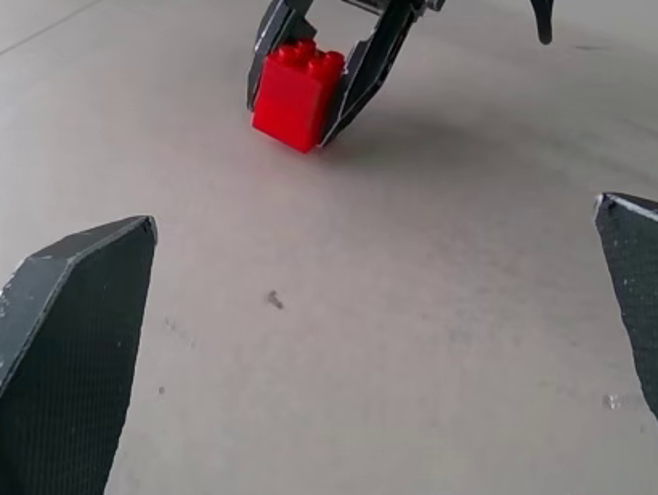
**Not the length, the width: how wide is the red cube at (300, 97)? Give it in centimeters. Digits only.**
3.4

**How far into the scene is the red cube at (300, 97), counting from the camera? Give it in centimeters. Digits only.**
28.4

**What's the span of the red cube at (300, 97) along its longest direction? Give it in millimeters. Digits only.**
49

